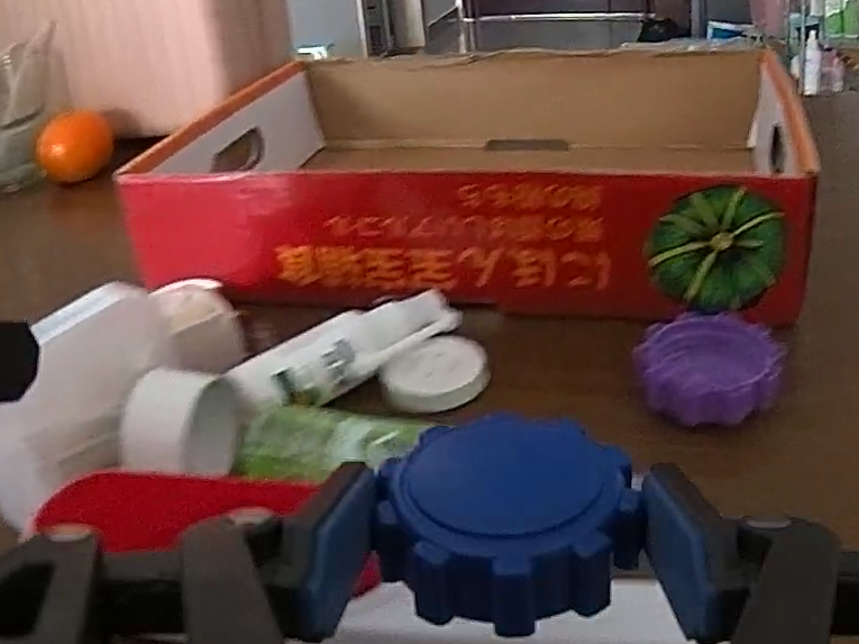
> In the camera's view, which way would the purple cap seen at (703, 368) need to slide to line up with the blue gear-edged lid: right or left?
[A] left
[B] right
A
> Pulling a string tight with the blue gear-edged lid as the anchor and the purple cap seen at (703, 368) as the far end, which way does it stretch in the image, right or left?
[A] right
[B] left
A
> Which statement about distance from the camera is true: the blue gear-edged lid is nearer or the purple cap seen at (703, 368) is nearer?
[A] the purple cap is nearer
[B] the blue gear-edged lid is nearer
B
